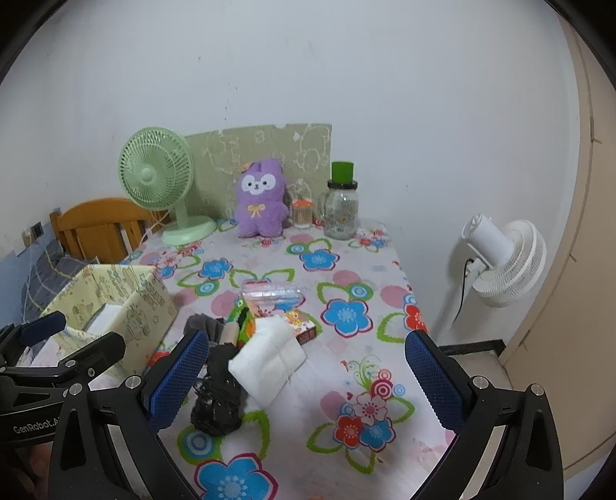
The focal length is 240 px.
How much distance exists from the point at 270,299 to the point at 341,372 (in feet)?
0.54

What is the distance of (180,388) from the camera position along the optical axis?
76mm

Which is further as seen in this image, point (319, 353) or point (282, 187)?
point (282, 187)

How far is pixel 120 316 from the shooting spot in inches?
8.48

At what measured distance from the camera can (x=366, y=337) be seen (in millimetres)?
318

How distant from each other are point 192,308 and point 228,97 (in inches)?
22.51

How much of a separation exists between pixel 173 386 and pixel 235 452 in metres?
0.18

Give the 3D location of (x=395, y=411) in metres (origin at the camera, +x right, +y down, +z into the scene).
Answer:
(0.102, 0.168, 0.217)

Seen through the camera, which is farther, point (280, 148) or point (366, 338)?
point (280, 148)

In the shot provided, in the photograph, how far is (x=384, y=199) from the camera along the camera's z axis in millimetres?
655

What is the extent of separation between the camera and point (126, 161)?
0.41 m

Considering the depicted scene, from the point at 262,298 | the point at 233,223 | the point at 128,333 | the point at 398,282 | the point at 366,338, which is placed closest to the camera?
the point at 128,333

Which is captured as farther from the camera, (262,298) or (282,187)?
(282,187)

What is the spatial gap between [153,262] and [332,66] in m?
0.69

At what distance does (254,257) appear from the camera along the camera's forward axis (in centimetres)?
50.9

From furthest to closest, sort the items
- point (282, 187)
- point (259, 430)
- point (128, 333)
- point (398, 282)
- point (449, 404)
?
point (282, 187) > point (398, 282) > point (128, 333) > point (259, 430) > point (449, 404)

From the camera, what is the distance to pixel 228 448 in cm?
18.1

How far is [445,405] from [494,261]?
661mm

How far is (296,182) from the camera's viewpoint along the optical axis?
0.65 m

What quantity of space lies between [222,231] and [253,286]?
32.6 cm

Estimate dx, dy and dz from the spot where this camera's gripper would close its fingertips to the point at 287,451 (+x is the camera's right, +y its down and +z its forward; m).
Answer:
(-0.020, 0.154, 0.055)

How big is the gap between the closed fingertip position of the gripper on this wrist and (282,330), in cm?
13.4

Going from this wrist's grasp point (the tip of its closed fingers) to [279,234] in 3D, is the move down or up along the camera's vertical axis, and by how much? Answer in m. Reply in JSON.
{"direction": "up", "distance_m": 0.111}

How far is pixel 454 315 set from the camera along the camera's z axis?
86.5 cm

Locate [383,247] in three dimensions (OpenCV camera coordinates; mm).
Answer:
(187, -40, 549)

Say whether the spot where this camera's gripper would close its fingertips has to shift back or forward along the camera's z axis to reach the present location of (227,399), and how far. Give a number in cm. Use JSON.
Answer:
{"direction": "forward", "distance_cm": 7.4}

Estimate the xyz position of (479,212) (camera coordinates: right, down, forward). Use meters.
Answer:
(0.587, -0.172, 0.630)
